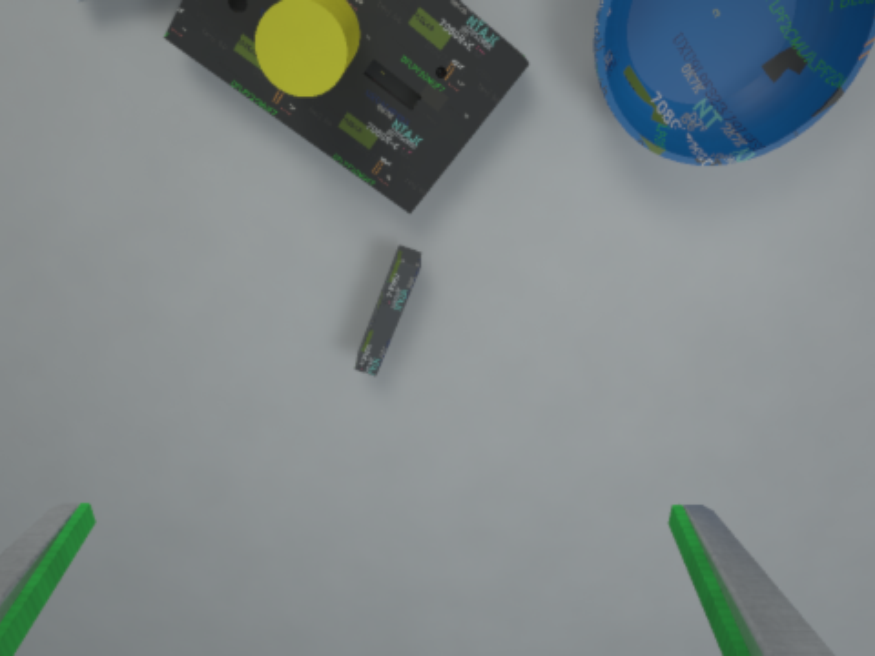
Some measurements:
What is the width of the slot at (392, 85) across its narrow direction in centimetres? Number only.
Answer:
1.0
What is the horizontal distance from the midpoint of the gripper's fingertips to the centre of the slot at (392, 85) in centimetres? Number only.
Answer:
1.7
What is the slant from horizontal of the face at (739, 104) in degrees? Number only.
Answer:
41
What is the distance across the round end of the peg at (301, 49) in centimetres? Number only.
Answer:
4.2
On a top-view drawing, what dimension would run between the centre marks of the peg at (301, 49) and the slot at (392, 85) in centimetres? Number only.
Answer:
4.6
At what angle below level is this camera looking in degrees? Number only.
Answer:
59
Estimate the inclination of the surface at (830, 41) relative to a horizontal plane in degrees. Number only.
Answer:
60
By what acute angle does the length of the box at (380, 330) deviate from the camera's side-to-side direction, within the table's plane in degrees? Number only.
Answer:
69
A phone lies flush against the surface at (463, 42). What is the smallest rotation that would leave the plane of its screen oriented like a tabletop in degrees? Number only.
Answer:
0
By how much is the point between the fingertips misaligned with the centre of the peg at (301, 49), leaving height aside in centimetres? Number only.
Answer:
6.2
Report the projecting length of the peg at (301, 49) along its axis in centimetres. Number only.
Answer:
5.5
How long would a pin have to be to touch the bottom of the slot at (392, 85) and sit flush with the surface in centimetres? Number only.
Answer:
0.8
